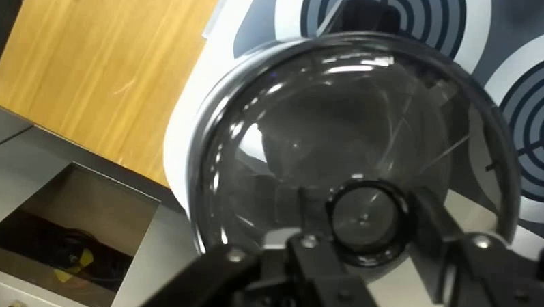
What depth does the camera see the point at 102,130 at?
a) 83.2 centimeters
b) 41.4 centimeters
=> a) 83.2 centimeters
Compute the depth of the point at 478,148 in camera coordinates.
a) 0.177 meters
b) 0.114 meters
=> a) 0.177 meters
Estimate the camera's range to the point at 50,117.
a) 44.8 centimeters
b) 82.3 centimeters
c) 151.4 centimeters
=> b) 82.3 centimeters
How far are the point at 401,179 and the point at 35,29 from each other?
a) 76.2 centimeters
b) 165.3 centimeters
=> a) 76.2 centimeters
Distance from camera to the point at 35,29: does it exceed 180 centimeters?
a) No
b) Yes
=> a) No
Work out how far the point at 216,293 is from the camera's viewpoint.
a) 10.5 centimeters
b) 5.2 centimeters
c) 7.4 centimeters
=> a) 10.5 centimeters
